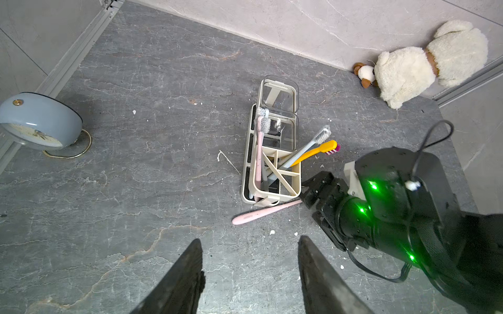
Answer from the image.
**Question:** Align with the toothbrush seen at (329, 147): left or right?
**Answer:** Right.

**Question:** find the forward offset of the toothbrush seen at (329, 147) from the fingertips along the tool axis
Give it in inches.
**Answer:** 6.2 in.

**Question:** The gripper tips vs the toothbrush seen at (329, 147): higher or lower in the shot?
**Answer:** Lower.

